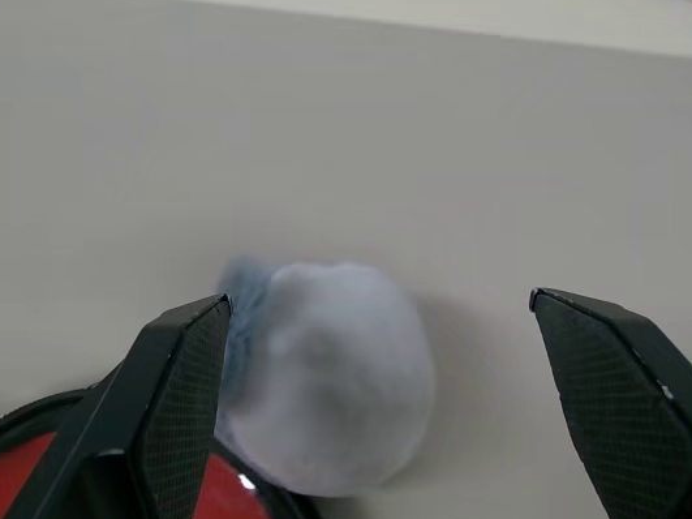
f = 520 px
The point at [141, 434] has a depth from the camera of 60 mm.
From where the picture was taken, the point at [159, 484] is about 65 mm away.
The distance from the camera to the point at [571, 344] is 92 mm.
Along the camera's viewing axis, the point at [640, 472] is 72 mm out.
